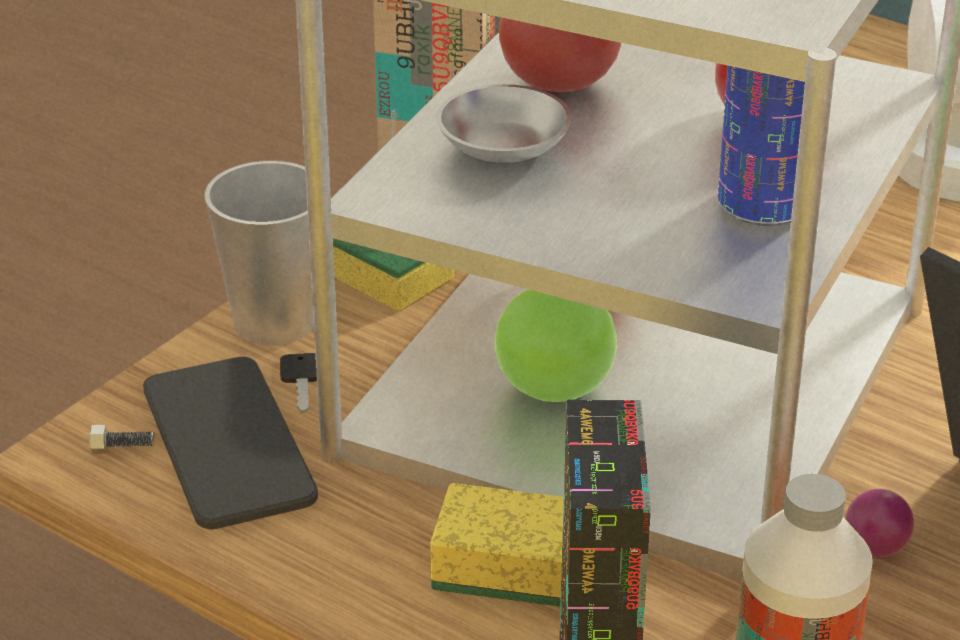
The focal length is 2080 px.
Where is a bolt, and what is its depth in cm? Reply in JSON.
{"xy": [117, 439], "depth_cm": 128.8}
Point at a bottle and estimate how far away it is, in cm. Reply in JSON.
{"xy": [805, 569], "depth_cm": 104.4}
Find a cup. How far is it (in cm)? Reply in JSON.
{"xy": [264, 249], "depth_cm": 133.1}
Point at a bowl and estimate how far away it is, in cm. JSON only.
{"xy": [503, 122], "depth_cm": 126.2}
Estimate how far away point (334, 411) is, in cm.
126.2
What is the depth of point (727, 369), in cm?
133.6
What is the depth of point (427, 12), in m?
1.380
